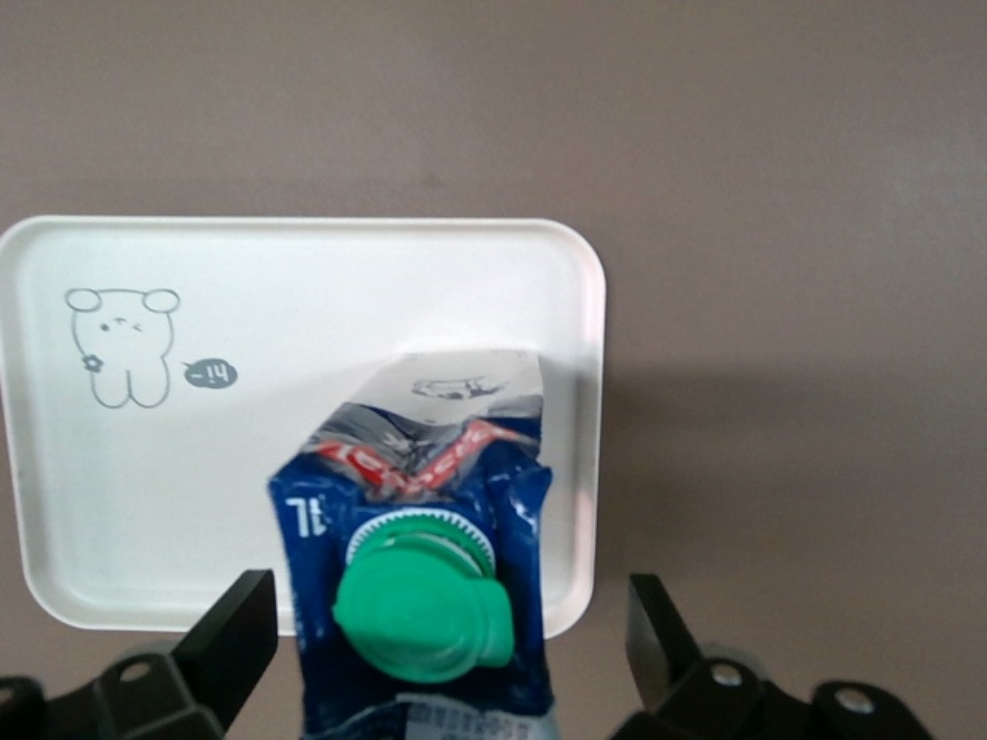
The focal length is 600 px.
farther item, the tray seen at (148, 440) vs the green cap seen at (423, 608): tray
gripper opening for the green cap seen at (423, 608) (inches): 1.2
